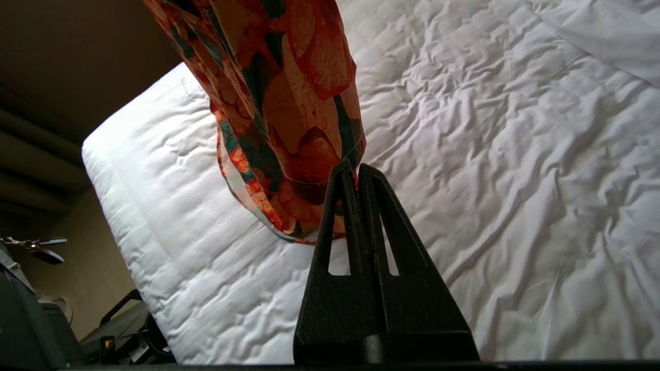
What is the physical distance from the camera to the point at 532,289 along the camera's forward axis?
20.89 inches

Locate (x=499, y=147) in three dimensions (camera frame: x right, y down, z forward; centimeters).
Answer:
(32.6, -7.5, 63.5)

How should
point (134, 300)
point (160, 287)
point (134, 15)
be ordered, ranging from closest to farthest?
point (160, 287)
point (134, 300)
point (134, 15)

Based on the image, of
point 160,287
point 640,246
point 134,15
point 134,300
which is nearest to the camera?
point 640,246

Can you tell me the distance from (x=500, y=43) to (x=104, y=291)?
5.297ft

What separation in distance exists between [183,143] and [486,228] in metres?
0.67

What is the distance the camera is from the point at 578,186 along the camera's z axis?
578 mm

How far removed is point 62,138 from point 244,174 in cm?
121.9

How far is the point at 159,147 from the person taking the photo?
2.581 ft

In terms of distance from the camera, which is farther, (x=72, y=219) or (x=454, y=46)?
(x=72, y=219)

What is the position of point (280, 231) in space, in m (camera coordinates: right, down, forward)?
(-0.099, 0.088, 0.652)

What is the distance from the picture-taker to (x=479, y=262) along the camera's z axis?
563 millimetres

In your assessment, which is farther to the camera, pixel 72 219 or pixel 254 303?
pixel 72 219

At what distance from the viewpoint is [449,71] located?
28.48 inches

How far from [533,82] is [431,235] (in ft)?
1.28

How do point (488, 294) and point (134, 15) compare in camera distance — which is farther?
point (134, 15)

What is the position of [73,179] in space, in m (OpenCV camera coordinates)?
(-1.157, -0.032, 1.482)

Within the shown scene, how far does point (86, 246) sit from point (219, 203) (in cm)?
112.7

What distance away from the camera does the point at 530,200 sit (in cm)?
58.4

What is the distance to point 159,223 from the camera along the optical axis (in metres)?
0.71

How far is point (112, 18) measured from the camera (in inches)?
52.69

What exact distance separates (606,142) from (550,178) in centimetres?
12.6

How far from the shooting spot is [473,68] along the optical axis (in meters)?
0.71
